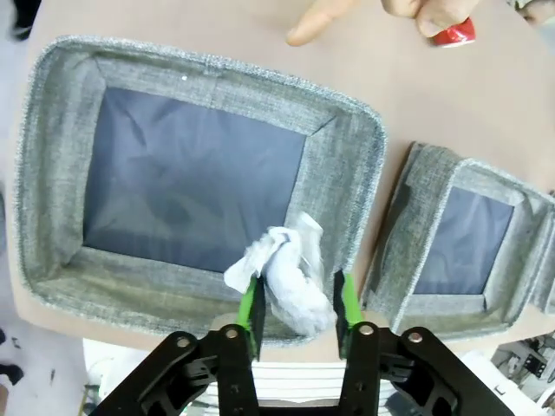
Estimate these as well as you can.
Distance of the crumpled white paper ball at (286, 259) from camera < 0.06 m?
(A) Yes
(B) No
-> B
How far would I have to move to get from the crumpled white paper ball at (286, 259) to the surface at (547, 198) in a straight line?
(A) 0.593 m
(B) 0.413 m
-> B
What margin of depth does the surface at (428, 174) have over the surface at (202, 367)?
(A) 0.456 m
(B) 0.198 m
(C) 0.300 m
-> B
